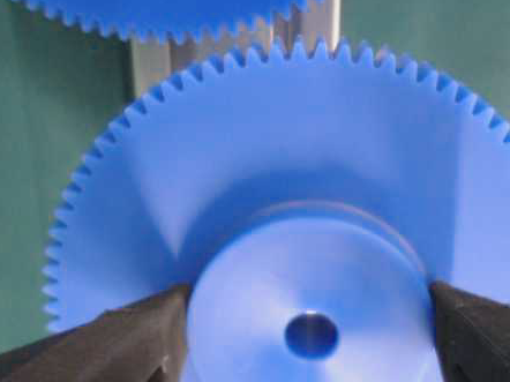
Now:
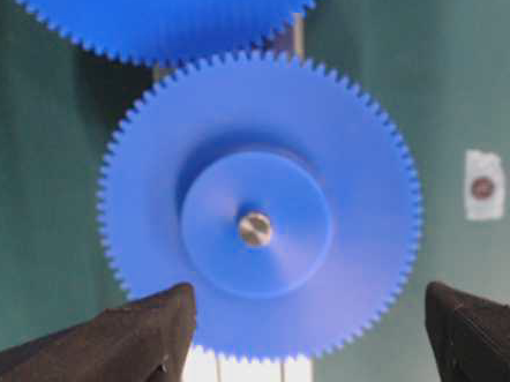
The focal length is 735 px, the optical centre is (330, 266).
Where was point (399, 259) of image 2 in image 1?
hidden
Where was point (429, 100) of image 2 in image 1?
[504, 89]
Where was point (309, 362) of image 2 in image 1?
out of view
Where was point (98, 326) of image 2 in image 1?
on the gripper
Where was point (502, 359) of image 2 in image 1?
on the gripper
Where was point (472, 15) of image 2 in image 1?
out of view
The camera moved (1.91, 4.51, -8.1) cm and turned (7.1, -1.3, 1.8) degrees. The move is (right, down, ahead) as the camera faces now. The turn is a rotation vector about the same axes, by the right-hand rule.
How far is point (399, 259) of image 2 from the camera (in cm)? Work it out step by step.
Match in image 1: hidden, so can't triangulate
Depth by eye ≈ 29.2 cm
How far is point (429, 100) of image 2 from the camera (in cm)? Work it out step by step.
Match in image 1: (504, 89)
Lens distortion: small
With the camera's turn undone = (504, 89) rotated by (-7.1, 1.3, -1.8) degrees = (514, 177)
Shift in x = 514 − 429 = 85 px
Pixels from centre = 514 − 330 = 184 px
Depth = (focal length × move right − pixels from centre × move ahead) ÷ shift = (735 × 1.91 − 184 × (-8.1)) ÷ 85 = (1403.85 − (-1490.4)) ÷ 85 = 2894.25 ÷ 85 = 34.0 cm
